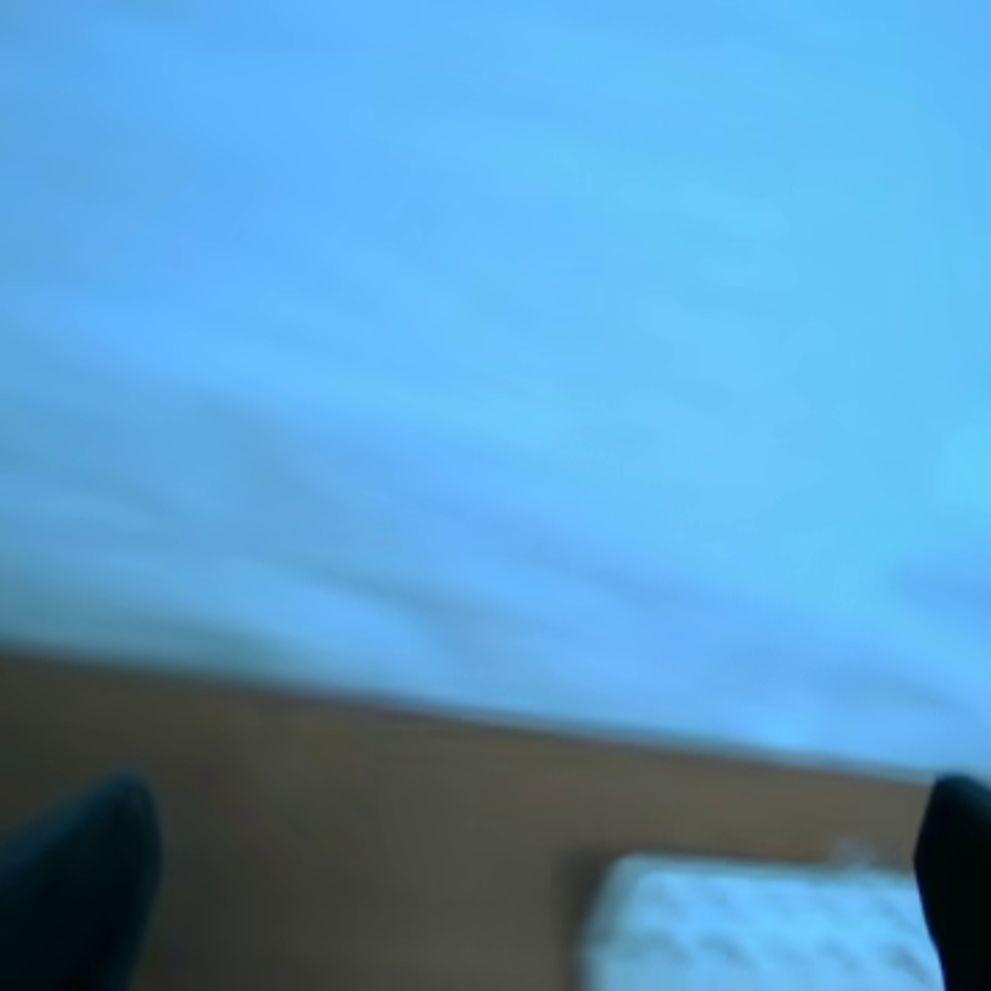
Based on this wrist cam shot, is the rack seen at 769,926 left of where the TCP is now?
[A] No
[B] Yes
A
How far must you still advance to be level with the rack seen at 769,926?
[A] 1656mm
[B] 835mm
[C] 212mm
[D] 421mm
C
